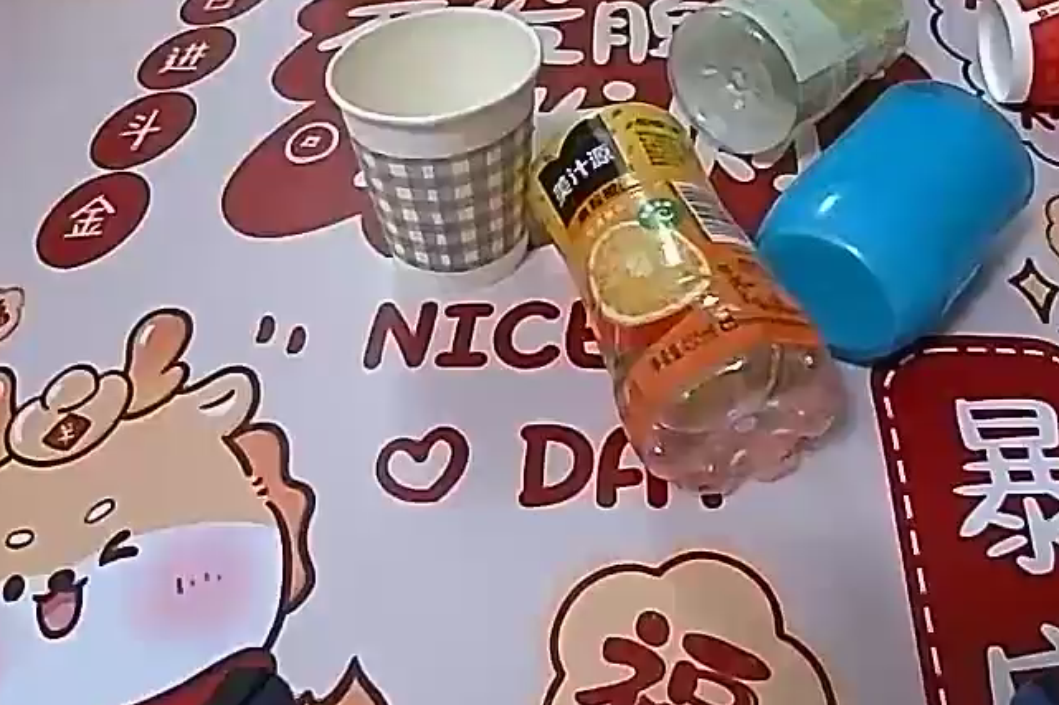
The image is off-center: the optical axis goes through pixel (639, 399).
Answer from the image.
In the camera's frame, with x right, y down, z forward, what is the (x, y, z) position of the orange juice bottle in centimetres? Answer: [2.3, -1.0, 27.1]
